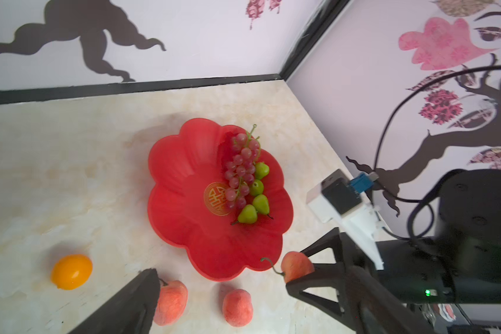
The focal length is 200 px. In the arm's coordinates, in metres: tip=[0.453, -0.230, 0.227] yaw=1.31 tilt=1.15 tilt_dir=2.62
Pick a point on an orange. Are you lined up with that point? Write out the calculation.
Orange: pixel (71, 271)
Spot straight below the gripper: (169, 302)
Gap right in the image ≈ -0.097 m
Gap up in the image ≈ 0.024 m
Image right, in the arm's axes = (cos(yaw), sin(yaw)) = (cos(1.31), sin(1.31)) = (0.258, 0.966)
Image up, in the arm's axes = (-sin(yaw), cos(yaw)) = (-0.966, 0.258)
Move = gap right × image right + gap up × image up = -0.097 × (0.258, 0.966) + 0.024 × (-0.966, 0.258) = (-0.048, -0.088) m
Goal = tip + move = (0.453, -0.230) + (-0.048, -0.088) = (0.405, -0.318) m
Length of the move = √((-0.048)² + (-0.088)²) = 0.100 m
Lined up (within 0.02 m)? 0.100 ≥ 0.02, so no
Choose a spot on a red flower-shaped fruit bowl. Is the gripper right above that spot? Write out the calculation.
Red flower-shaped fruit bowl: pixel (189, 219)
Spot straight below the gripper: (169, 302)
Gap right in the image ≈ 0.015 m
Gap up in the image ≈ 0.104 m
Image right, in the arm's axes = (cos(yaw), sin(yaw)) = (cos(1.31), sin(1.31)) = (0.258, 0.966)
Image up, in the arm's axes = (-sin(yaw), cos(yaw)) = (-0.966, 0.258)
Move = gap right × image right + gap up × image up = 0.015 × (0.258, 0.966) + 0.104 × (-0.966, 0.258) = (-0.097, 0.041) m
Goal = tip + move = (0.453, -0.230) + (-0.097, 0.041) = (0.356, -0.189) m
Length of the move = √((-0.097)² + 0.041²) = 0.105 m
Lined up (within 0.02 m)? 0.105 ≥ 0.02, so no
